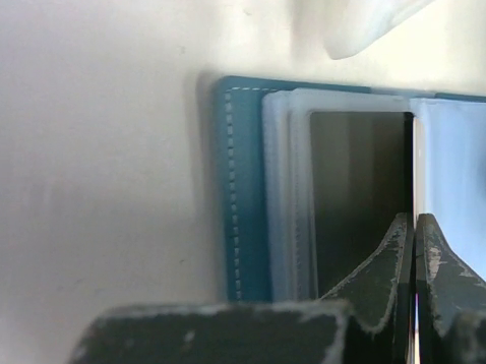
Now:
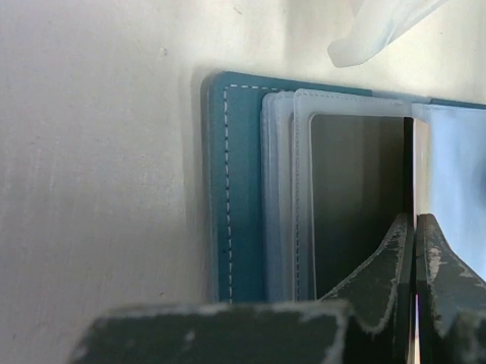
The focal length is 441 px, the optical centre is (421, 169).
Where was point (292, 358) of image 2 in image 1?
on the gripper
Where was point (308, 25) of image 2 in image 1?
[312, 28]
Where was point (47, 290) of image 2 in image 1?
[72, 271]
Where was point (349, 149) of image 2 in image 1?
[351, 144]
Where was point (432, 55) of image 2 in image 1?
[439, 52]
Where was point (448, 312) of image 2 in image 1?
on the gripper
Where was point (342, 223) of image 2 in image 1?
[345, 214]
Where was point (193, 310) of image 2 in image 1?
on the gripper
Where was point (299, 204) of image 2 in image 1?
[302, 196]
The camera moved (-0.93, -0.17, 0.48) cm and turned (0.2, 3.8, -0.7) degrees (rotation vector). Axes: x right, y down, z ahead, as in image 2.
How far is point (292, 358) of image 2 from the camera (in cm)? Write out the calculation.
In image 1: it moves with the camera, so can't triangulate
Estimated depth ≈ 3.1 cm
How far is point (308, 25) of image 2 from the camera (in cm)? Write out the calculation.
In image 1: (312, 28)
Lens distortion: small
With the camera's turn undone = (312, 28) rotated by (-0.2, -3.8, 0.7) degrees = (282, 26)
Shift in x = 282 - 308 = -26 px
Pixels from centre = 282 - 421 = -139 px
Depth = (focal length · move right - pixels from centre · move ahead) / shift = (441 · (-0.93) - (-139) · 0.48) / (-26) = (-410.13 - (-66.72)) / (-26) = -343.41 / (-26) = 13.2 cm
